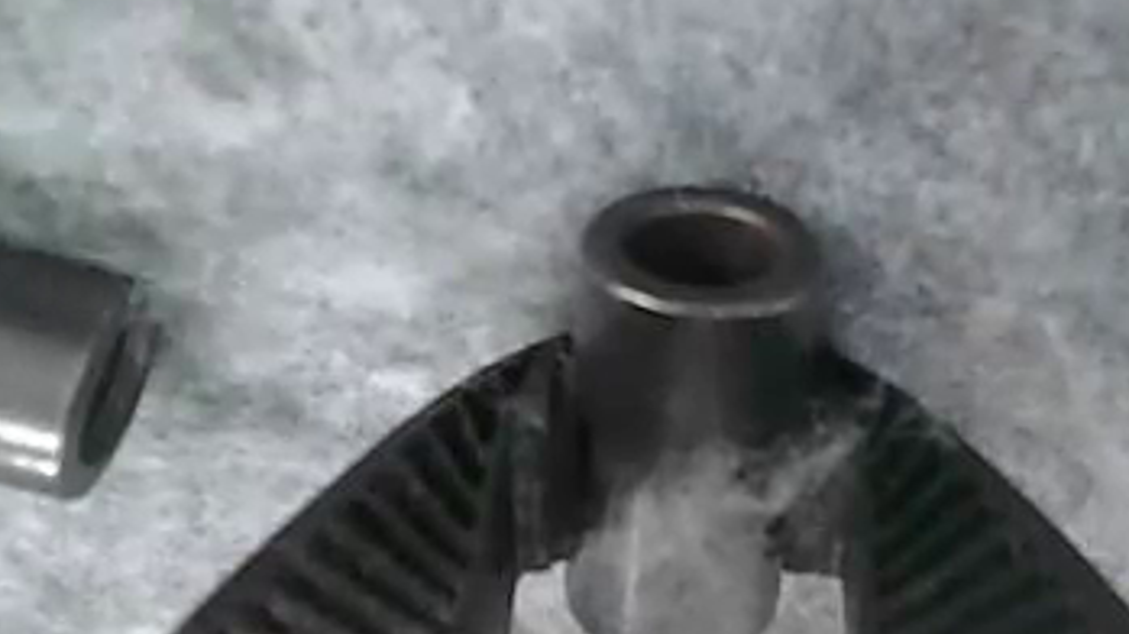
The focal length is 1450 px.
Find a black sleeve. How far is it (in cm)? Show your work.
Position in the image: (677, 460)
Opposite edges: (586, 419), (864, 438)
Apparent size = sqrt((864 - 586)^2 + (438 - 419)^2) = 279 px
Physical size: about 2.1 cm
Depth = focal length * physical size / apparent size = 1450 * 2.1 / 279 = 10.9 cm
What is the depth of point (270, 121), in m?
0.112
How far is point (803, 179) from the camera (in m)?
0.113
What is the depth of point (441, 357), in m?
0.121
